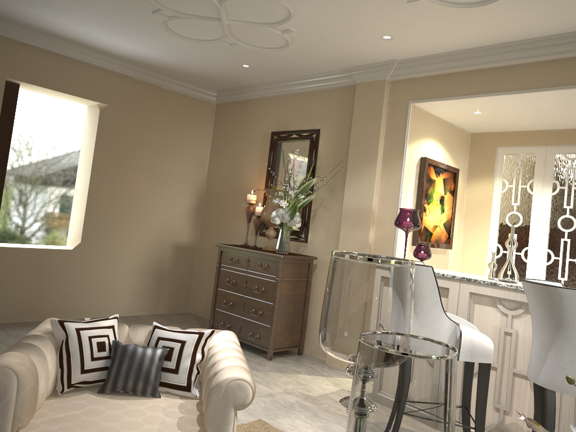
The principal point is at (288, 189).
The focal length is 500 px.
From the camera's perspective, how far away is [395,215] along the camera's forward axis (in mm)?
3729

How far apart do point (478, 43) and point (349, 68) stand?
43.5 inches

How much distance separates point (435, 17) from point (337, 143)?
1463mm

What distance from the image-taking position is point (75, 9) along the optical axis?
11.5ft

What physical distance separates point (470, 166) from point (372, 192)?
123 cm

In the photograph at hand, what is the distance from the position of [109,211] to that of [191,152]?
107 cm

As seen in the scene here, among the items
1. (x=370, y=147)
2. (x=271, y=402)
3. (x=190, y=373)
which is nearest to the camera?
(x=190, y=373)

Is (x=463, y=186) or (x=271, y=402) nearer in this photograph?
(x=271, y=402)

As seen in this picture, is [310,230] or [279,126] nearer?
[310,230]

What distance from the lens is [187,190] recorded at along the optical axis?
522cm

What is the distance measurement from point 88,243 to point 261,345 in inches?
72.4

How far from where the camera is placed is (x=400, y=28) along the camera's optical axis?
10.5 feet

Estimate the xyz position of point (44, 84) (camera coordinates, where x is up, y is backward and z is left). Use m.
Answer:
(0.87, -4.16, 2.03)

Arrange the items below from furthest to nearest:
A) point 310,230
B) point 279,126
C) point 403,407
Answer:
point 279,126 > point 310,230 > point 403,407

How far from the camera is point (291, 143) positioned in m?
4.58

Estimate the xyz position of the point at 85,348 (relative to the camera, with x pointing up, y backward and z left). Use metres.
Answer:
(-0.59, -1.84, 0.75)

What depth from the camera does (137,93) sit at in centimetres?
477

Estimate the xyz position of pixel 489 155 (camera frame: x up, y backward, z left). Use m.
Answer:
(0.30, -4.40, -1.78)

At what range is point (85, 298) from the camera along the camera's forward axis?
4478 millimetres

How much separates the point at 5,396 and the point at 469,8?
276 centimetres

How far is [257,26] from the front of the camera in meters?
3.37

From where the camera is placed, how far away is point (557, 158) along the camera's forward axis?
13.2 feet

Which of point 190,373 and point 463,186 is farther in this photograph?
point 463,186
